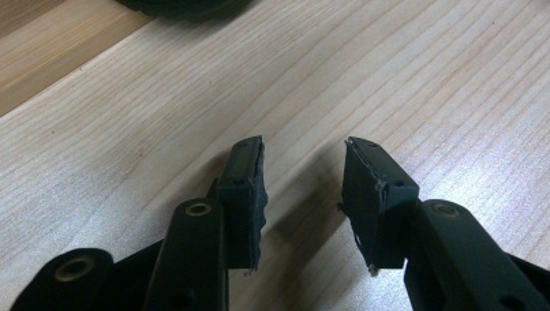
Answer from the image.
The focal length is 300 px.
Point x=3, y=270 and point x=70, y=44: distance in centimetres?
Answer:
8.5
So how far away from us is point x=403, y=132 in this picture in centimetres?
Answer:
11.7
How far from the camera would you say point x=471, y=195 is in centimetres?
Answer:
11.1
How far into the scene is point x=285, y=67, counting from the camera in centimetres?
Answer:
12.3
